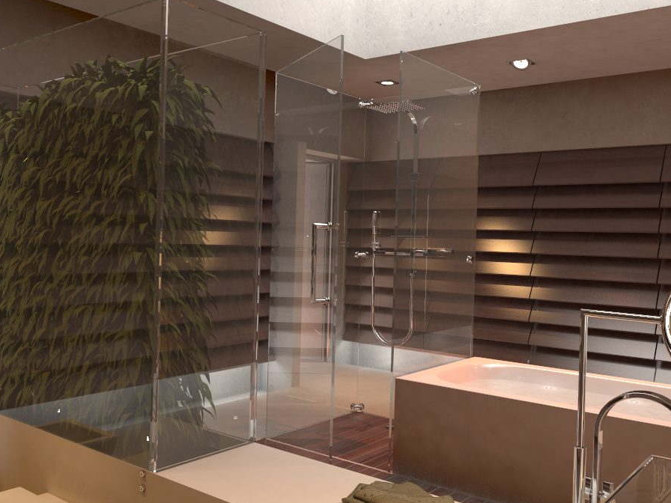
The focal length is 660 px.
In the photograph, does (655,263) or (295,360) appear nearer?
(295,360)

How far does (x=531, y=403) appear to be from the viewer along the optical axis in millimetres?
2990

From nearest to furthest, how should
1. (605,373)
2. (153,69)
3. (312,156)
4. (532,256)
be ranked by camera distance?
(153,69) → (312,156) → (605,373) → (532,256)

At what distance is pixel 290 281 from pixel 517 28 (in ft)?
6.73

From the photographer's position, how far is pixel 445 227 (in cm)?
384

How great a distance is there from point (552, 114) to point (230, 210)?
429 centimetres

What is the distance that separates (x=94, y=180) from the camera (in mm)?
1858

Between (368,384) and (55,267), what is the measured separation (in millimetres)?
2998

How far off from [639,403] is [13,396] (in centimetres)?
287

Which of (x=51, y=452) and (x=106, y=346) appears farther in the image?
(x=51, y=452)

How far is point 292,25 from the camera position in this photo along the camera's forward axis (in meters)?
4.11

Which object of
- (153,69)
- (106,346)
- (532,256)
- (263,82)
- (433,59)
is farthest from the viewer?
(532,256)

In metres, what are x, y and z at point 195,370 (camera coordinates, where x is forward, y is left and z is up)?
(1.77, 0.37, -0.32)

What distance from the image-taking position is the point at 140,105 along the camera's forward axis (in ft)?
5.67

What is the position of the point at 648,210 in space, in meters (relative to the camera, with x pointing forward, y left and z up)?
(5.00, -2.38, 0.31)

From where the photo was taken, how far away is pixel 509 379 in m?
3.87

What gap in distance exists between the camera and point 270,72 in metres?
5.47

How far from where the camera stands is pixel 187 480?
64.6 inches

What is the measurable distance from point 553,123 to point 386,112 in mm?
1832

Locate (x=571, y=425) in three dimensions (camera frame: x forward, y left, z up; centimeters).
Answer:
(288, -103, -76)

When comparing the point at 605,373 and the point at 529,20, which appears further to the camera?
the point at 605,373

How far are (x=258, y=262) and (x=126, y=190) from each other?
42cm

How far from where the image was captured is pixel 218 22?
5.88ft
